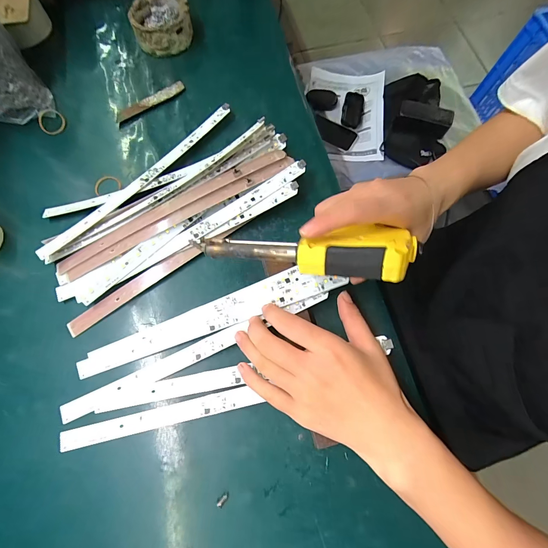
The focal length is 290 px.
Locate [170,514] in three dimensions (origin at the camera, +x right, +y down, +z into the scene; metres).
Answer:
(-0.093, 0.213, 0.251)

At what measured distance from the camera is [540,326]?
229mm

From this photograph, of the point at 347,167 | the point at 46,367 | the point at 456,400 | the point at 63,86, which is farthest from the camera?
the point at 347,167

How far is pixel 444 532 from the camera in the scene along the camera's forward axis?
0.691 feet

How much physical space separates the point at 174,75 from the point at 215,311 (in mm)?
352

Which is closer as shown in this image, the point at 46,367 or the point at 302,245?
the point at 302,245

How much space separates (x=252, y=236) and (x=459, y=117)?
85.0 centimetres

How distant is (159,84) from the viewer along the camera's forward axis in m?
0.414

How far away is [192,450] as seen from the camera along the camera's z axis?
0.265 meters

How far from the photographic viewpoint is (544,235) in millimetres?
231

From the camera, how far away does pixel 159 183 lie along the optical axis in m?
0.344

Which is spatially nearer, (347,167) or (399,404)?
(399,404)

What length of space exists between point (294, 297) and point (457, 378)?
0.227 meters

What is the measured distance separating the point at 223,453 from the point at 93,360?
6.26 inches

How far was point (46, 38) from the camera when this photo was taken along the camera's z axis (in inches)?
17.34

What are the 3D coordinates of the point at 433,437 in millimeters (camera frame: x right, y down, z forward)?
(113, 117, 214)

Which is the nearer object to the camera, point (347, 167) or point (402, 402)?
point (402, 402)

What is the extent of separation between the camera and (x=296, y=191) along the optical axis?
1.063 feet

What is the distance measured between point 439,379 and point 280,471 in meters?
0.221

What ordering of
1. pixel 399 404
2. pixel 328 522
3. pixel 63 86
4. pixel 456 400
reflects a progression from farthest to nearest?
pixel 63 86 → pixel 456 400 → pixel 328 522 → pixel 399 404

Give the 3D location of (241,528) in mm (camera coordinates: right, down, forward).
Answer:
(-30, 223, 251)

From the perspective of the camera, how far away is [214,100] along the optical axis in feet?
1.290

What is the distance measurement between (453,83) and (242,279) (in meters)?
1.030
